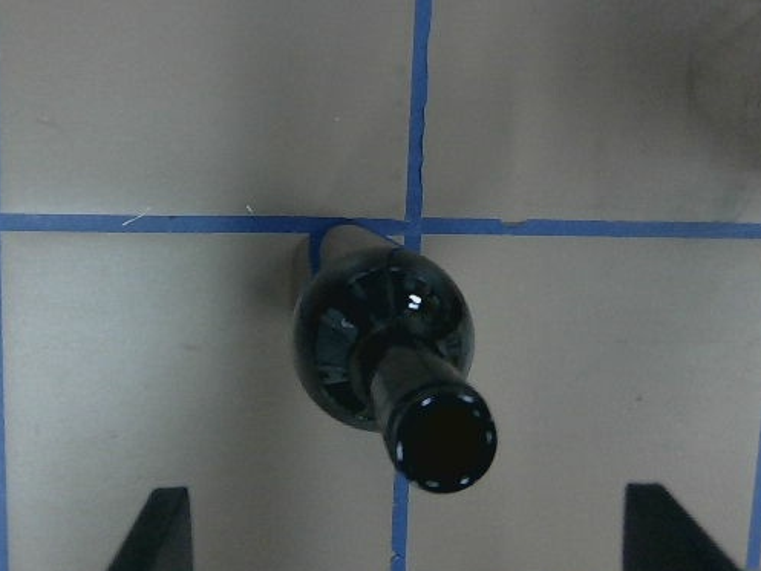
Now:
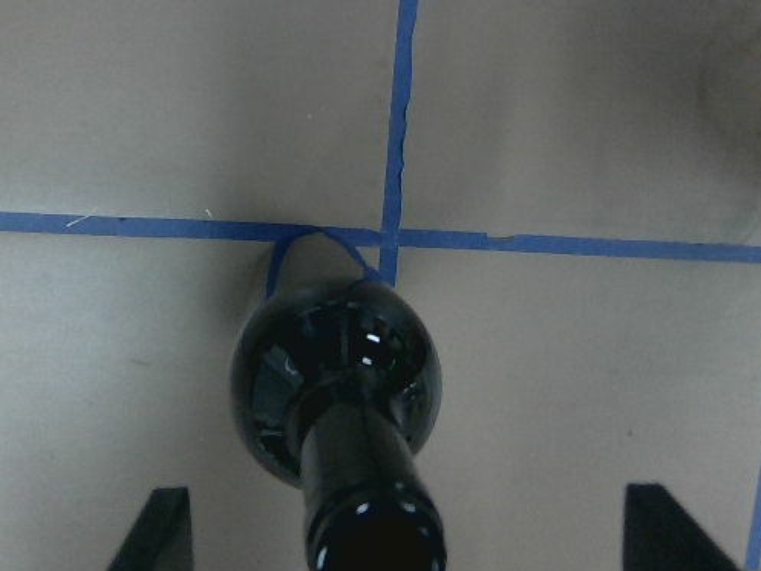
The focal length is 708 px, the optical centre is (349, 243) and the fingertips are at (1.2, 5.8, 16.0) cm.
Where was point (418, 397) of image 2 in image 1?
[455, 351]
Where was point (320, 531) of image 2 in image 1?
[395, 430]
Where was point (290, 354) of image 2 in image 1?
[344, 314]
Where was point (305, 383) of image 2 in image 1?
[360, 334]
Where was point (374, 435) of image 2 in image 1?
[427, 361]
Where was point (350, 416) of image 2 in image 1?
[405, 350]
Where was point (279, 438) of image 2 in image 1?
[343, 383]
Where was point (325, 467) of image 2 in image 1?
[390, 383]
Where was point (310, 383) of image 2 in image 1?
[364, 333]
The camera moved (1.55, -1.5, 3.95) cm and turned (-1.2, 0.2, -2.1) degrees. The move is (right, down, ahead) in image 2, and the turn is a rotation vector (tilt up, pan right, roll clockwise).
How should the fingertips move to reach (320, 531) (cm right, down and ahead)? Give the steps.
Same point in image 1: (395, 430)
Lens distortion: small
With the camera's turn undone = (395, 430) rotated by (1.2, -0.2, 2.1) degrees = (386, 416)
Shift in y = 416 - 531 = -115 px
Pixels from centre = 416 - 243 = 173 px
Depth = (focal length * move down - pixels from centre * move ahead) / shift = (708 * (-1.5) - 173 * 3.95) / (-115) = (-1062 - 683.35) / (-115) = -1745.35 / (-115) = 15.2 cm
Right of the camera = (x - centre x) * depth / focal length = (320 - 349) * 15.2 / 708 = -0.6 cm
Down from the camera = (y - centre y) * depth / focal length = (531 - 243) * 15.2 / 708 = 6.2 cm
Offset = (right, down, depth) - fingertips = (-0.6, 6.2, 15.2) - (1.2, 5.8, 16.0) = (-1.8, 0.4, -0.8) cm
Between the fingers? yes
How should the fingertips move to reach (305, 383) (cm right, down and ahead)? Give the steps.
Same point in image 1: (360, 334)
Lens distortion: small
With the camera's turn undone = (360, 334) rotated by (1.2, -0.2, 2.1) degrees = (354, 319)
Shift in y = 319 - 383 = -64 px
Pixels from centre = 319 - 243 = 76 px
Depth = (focal length * move down - pixels from centre * move ahead) / shift = (708 * (-1.5) - 76 * 3.95) / (-64) = (-1062 - 300.2) / (-64) = -1362.2 / (-64) = 21.3 cm
Right of the camera = (x - centre x) * depth / focal length = (305 - 349) * 21.3 / 708 = -1.3 cm
Down from the camera = (y - centre y) * depth / focal length = (383 - 243) * 21.3 / 708 = 4.2 cm
Offset = (right, down, depth) - fingertips = (-1.3, 4.2, 21.3) - (1.2, 5.8, 16.0) = (-2.5, -1.6, 5.3) cm
Between the fingers? no
